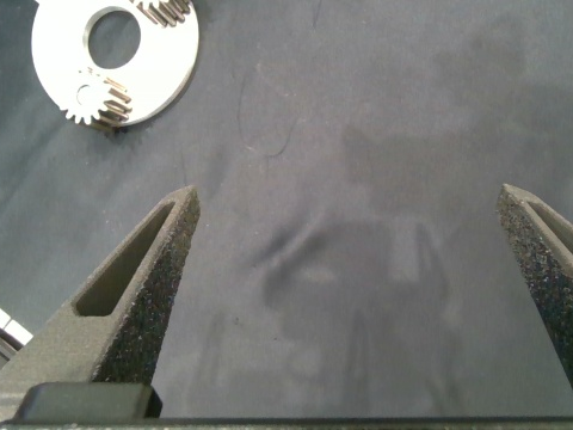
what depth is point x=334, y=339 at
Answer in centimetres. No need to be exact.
28 centimetres.

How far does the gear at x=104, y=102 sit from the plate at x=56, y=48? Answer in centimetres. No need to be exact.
7 centimetres.

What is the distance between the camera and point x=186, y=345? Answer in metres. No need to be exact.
0.31 metres.

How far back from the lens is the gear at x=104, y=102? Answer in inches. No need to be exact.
12 inches.

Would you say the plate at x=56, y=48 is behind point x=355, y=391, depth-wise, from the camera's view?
Yes.

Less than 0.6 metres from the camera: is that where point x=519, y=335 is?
Yes.

